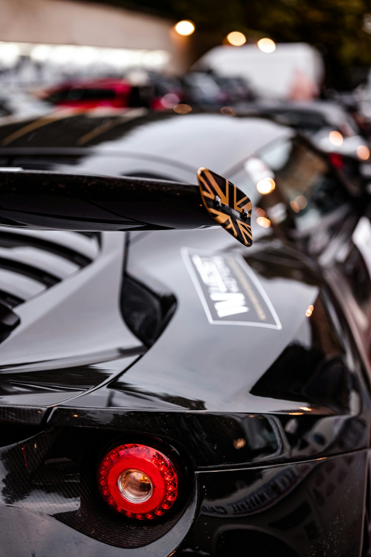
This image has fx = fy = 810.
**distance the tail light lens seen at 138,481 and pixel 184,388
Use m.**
0.19

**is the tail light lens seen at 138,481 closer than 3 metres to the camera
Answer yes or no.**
Yes

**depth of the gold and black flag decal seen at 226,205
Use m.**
1.42

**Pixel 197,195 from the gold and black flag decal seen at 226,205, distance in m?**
0.05

